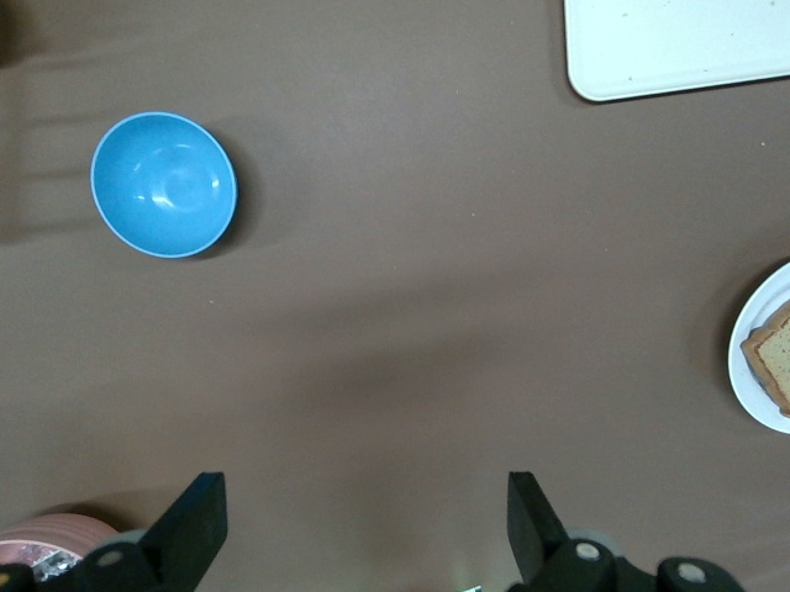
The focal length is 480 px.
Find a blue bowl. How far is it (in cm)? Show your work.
Pixel: (163, 185)
Opposite edges: (115, 233), (212, 135)
Size in the image = √((212 − 115)² + (233 − 135)²) = 138 px
True size ≈ 13.7 cm
Depth = focal length × true size ÷ size in the image = 480 × 13.7 ÷ 138 = 47.7 cm
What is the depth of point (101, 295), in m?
0.529
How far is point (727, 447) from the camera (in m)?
0.599
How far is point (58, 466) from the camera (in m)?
0.577
